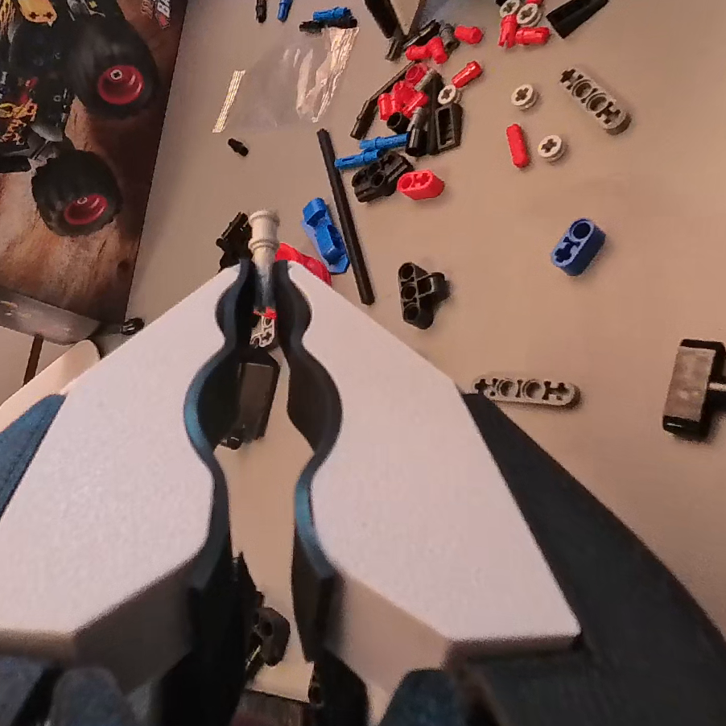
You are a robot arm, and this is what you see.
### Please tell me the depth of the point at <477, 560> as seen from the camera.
7.5 cm

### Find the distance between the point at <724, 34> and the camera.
19.1 cm

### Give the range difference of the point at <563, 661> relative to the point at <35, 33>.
-26.3 cm

